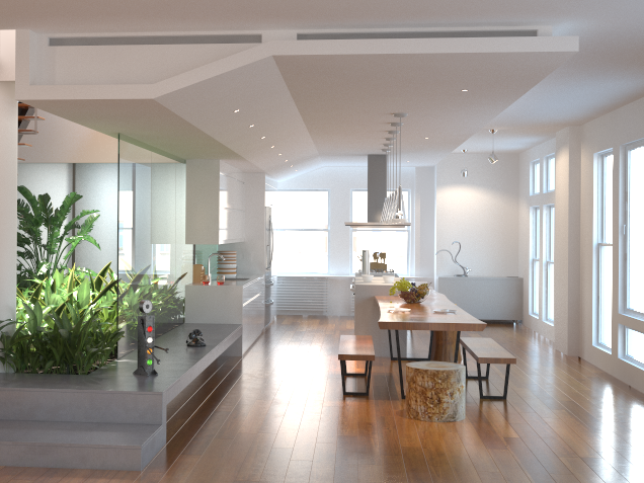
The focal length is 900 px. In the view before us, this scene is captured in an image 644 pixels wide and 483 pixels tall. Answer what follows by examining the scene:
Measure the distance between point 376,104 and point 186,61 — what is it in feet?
7.94

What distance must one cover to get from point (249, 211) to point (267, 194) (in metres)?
0.52

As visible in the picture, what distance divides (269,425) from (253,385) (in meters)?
1.73

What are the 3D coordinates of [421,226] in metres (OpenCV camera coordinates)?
(1.66, -0.26, 15.21)

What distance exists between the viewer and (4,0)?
4.76 metres

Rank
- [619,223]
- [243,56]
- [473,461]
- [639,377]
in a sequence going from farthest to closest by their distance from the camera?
[619,223]
[639,377]
[473,461]
[243,56]

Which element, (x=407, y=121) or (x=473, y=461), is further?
(x=407, y=121)

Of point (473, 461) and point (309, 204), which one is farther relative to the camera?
point (309, 204)

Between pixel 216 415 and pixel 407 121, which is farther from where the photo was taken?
pixel 407 121

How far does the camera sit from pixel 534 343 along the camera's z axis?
11.9m

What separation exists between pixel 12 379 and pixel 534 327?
8.86 metres

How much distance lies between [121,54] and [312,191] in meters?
9.98

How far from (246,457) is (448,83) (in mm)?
2973

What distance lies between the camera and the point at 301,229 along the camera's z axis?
50.7ft

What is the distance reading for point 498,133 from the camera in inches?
455

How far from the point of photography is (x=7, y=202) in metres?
6.72

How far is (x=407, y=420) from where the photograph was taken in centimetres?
701

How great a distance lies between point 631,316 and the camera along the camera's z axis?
8.88m

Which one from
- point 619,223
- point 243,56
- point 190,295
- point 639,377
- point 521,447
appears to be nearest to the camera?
point 243,56

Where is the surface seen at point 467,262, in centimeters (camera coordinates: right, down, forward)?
(234, 34, 1474)

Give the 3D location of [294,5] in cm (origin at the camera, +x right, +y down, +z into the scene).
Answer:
(-15, -130, 494)

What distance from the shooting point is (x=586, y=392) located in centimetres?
841

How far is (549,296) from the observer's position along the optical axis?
12783mm
